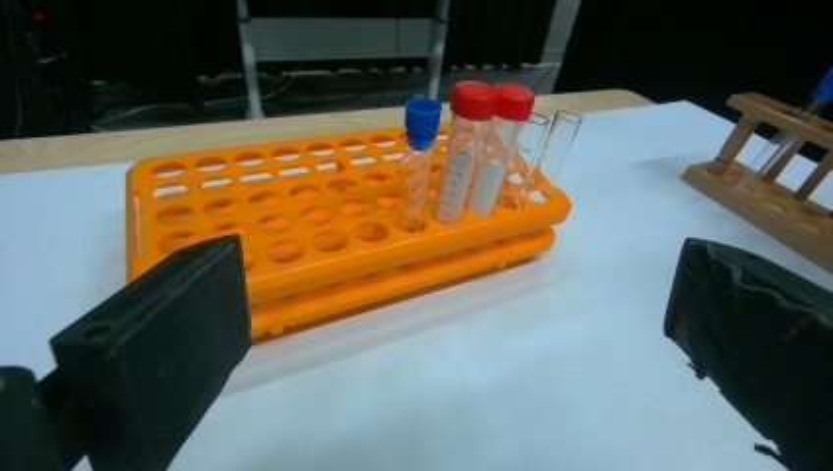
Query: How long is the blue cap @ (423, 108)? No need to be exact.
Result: 0.02 meters.
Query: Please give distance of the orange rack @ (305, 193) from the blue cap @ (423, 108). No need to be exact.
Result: 0.10 meters.
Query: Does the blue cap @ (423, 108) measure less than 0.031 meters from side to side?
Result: Yes.
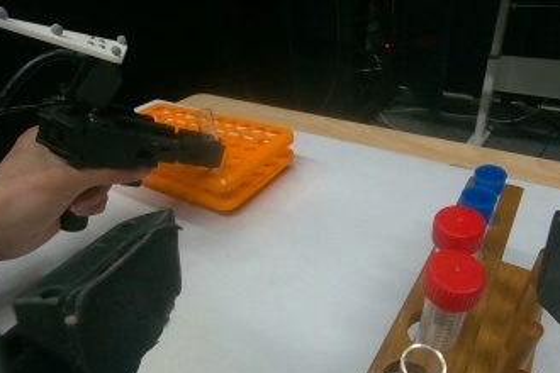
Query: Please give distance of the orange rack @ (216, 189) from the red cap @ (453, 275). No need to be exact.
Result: 0.27 meters.
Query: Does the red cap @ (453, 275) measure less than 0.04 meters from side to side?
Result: Yes.
